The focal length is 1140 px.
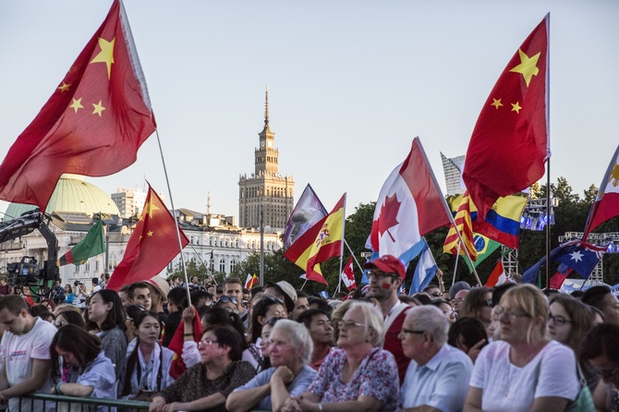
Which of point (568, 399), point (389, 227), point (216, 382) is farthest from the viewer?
point (389, 227)

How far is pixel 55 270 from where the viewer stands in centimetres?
2667

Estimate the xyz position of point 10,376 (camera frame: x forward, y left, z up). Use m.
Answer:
(10.22, 2.69, -1.53)

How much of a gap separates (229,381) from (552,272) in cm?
4001

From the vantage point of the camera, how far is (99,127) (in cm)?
1262

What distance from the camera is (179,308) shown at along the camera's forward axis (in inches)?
495

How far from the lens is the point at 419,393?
7.27m

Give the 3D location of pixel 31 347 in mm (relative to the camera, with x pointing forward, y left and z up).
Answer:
(10078, 2461, -1257)

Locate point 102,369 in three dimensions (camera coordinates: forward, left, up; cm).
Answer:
(962, 175, -139)

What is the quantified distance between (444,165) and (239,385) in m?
41.4

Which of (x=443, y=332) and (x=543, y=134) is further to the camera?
(x=543, y=134)

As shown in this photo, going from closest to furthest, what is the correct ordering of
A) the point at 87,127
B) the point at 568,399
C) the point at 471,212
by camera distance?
the point at 568,399
the point at 87,127
the point at 471,212

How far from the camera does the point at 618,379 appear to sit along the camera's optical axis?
683 centimetres

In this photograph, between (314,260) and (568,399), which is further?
(314,260)

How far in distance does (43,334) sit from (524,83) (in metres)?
6.97

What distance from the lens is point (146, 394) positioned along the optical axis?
9.65m

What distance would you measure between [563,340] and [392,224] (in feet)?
26.9

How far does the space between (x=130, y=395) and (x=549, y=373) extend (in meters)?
4.48

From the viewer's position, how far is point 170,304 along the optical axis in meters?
13.0

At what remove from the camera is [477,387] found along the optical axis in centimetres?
688

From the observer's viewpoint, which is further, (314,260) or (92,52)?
(314,260)

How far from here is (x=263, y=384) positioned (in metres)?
8.09

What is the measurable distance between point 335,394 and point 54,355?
3.39 m
